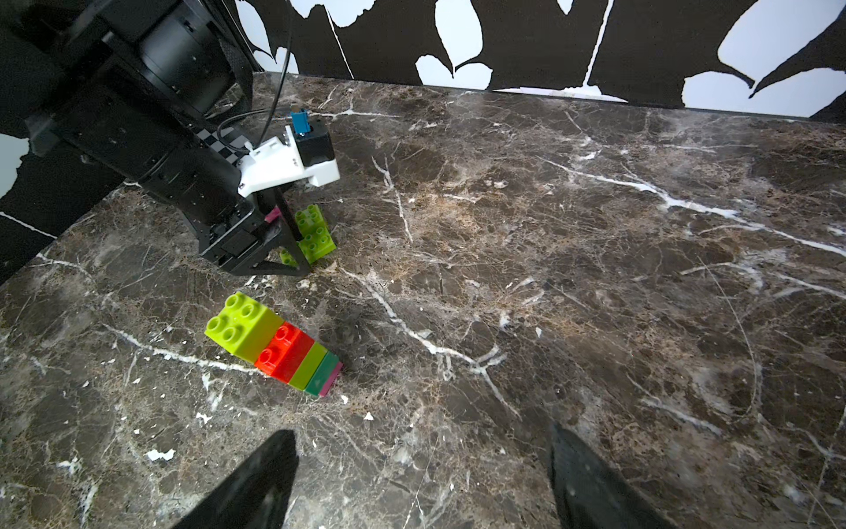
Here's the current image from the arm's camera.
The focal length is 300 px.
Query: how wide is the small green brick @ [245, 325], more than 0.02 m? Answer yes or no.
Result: Yes
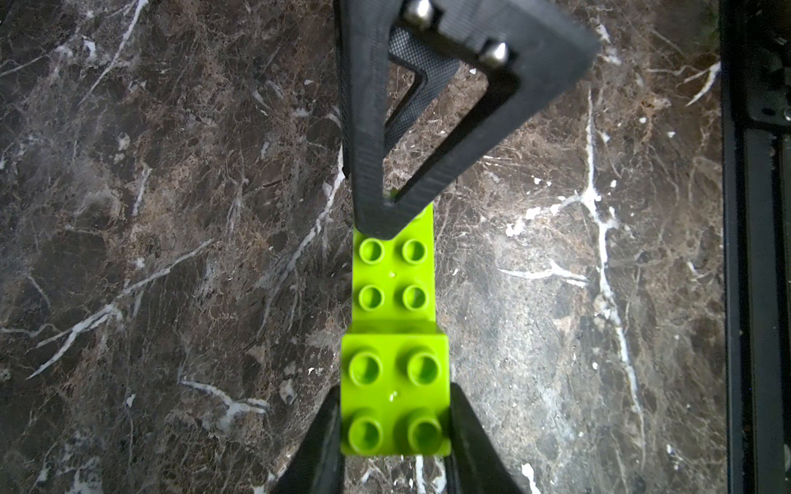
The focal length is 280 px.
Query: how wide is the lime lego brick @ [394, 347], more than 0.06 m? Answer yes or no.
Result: No
